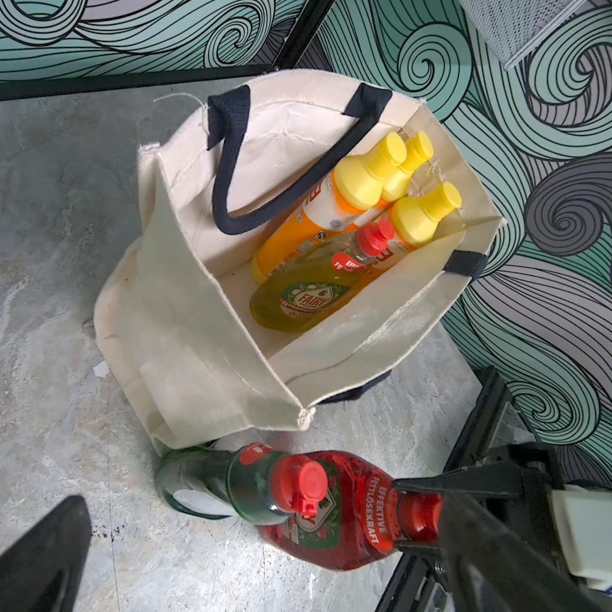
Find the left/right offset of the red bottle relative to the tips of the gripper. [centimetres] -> right by 8.1 centimetres
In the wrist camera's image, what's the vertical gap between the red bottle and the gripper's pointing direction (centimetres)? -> down by 16.8 centimetres
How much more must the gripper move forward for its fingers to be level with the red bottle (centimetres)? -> 11.0 centimetres
